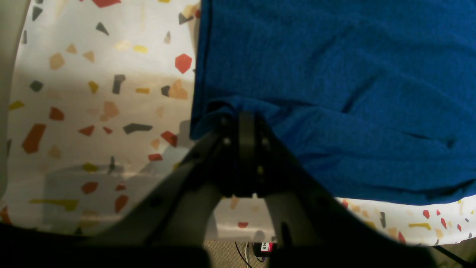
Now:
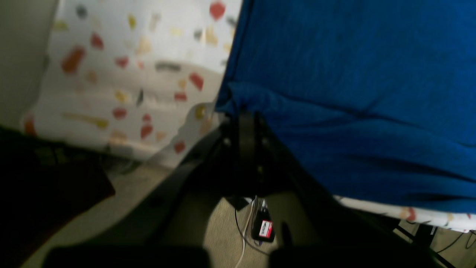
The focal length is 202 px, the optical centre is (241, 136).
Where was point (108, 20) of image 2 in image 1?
[66, 91]
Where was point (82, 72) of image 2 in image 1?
[44, 149]
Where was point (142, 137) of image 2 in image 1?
[117, 210]
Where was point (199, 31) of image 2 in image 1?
[167, 87]
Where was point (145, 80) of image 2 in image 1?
[115, 146]
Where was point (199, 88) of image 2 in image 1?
[174, 145]
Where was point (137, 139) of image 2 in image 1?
[111, 213]
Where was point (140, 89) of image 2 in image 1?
[111, 157]
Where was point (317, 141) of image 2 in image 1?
hidden
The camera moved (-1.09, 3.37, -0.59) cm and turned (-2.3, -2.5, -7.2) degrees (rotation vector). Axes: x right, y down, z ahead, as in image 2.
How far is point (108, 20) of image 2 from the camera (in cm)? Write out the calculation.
Match in image 1: (66, 91)
Lens distortion: small
With the camera's turn undone = (66, 91) rotated by (2.3, 2.5, 7.2) degrees = (86, 64)
Parallax in y = 64 - 20 = 44 px
Pixels from centre = 64 - 136 = -72 px
Depth = (focal length * move down - pixels from centre * move ahead) / parallax = (202 * 3.37 - (-72) * (-0.59)) / 44 = (680.74 - 42.48) / 44 = 638.26 / 44 = 14.5 cm
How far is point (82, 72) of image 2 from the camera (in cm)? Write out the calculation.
Match in image 1: (44, 149)
Lens distortion: small
With the camera's turn undone = (44, 149) rotated by (2.3, 2.5, 7.2) degrees = (61, 117)
Parallax in y = 117 - 72 = 45 px
Pixels from centre = 117 - 136 = -19 px
Depth = (focal length * move down - pixels from centre * move ahead) / parallax = (202 * 3.37 - (-19) * (-0.59)) / 45 = (680.74 - 11.21) / 45 = 669.53 / 45 = 14.9 cm
